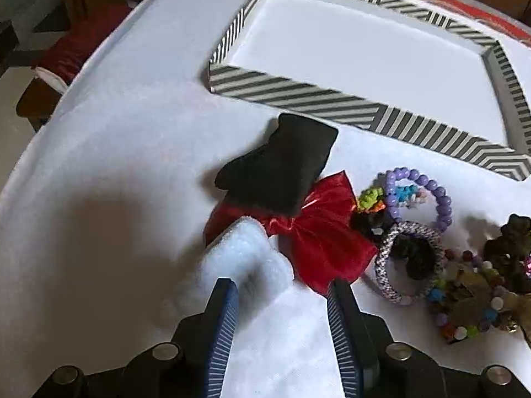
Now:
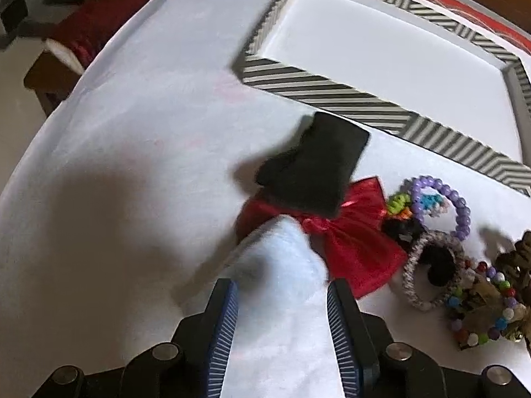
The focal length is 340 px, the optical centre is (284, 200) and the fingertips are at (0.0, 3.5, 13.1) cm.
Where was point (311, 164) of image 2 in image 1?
[275, 165]
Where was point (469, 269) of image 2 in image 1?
[453, 260]
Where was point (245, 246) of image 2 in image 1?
[207, 250]
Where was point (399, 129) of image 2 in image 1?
[369, 122]
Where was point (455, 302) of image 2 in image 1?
[438, 295]
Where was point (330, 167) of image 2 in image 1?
[293, 166]
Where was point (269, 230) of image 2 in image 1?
[229, 233]
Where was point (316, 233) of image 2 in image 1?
[282, 233]
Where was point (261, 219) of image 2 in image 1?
[226, 223]
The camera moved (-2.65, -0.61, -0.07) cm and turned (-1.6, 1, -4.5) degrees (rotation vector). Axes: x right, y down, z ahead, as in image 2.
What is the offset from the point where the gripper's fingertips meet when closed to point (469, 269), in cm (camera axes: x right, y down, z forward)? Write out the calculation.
Match in image 1: (453, 260)
Lens distortion: too large to triangulate
Estimated depth ≈ 24.1 cm
Right of the camera ≈ 14.9 cm
Down from the camera ≈ 5.6 cm
From the fingertips = (right, down, depth) - fingertips = (14.9, 5.6, 24.1) - (0.0, 3.5, 13.1) = (14.9, 2.1, 11.0) cm
Would the fingertips close on that exact spot? no
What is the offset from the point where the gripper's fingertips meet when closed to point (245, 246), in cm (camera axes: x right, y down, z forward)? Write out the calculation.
Match in image 1: (207, 250)
Lens distortion: small
With the camera's turn undone = (207, 250) rotated by (1.6, -1, 4.5) degrees = (198, 234)
Disparity in x = 198 - 245 = -47 px
Pixels from centre = 198 - 284 = -86 px
Depth = (focal length × move right - pixels from centre × move ahead) / disparity = (340 × (-2.65) - (-86) × (-0.07)) / (-47) = (-901 - 6.02) / (-47) = -907.02 / (-47) = 19.3 cm
Right of the camera = (x - centre x) × depth / focal length = (245 - 284) × 19.3 / 340 = -2.2 cm
Down from the camera = (y - centre y) × depth / focal length = (246 - 200) × 19.3 / 340 = 2.6 cm
From the fingertips = (right, down, depth) - fingertips = (-2.2, 2.6, 19.3) - (0.0, 3.5, 13.1) = (-2.2, -0.9, 6.2) cm
Would the fingertips close on that exact spot? no
